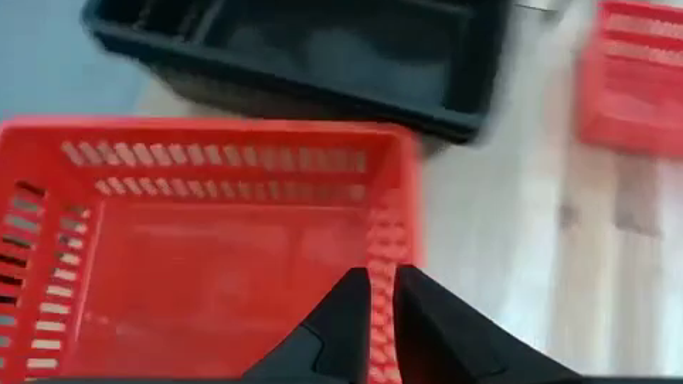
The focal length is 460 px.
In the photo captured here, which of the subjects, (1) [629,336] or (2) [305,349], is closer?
(2) [305,349]

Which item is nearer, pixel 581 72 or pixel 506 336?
pixel 506 336

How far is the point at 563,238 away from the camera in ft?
1.173

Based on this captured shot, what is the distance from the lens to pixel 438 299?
84 millimetres

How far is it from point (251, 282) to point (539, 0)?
1.221ft

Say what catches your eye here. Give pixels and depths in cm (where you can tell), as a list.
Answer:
- red basket (184, 269): 34.2 cm
- black basket (319, 29)

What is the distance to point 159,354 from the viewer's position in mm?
322

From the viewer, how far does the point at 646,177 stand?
1.239 ft

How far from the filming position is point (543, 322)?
1.097 feet

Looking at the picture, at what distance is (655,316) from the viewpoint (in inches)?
13.30

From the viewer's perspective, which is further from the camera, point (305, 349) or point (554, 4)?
point (554, 4)

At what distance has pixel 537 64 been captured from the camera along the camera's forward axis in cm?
41.5

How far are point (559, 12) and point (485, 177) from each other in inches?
7.54

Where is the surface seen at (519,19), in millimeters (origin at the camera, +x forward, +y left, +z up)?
(434, -167, 162)

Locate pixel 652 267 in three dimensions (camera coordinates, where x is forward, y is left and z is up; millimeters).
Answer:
(351, -240, -58)

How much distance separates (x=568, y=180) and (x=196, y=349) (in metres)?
0.320

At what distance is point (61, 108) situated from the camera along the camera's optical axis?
1.277 metres

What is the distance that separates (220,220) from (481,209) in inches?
8.12
